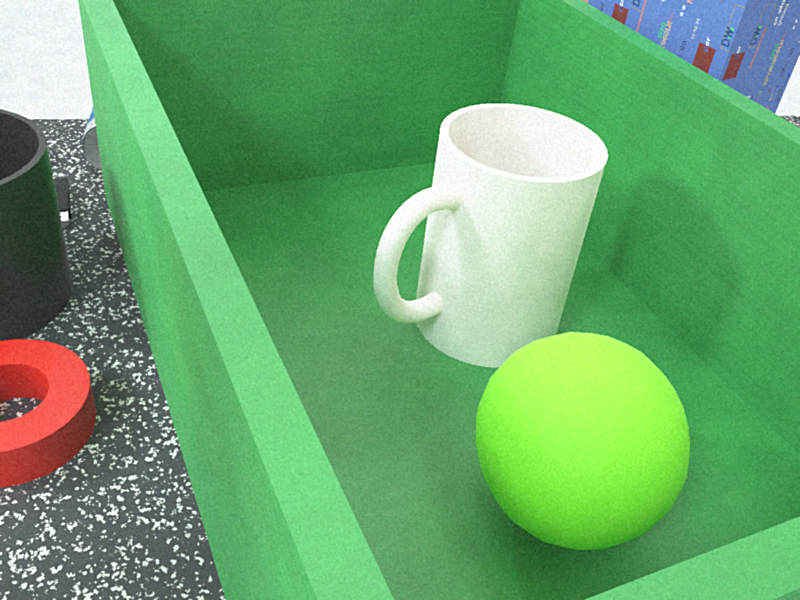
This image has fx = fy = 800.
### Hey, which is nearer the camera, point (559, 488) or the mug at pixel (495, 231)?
point (559, 488)

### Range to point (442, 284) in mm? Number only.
359

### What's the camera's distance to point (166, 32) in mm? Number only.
406

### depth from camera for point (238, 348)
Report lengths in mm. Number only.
193

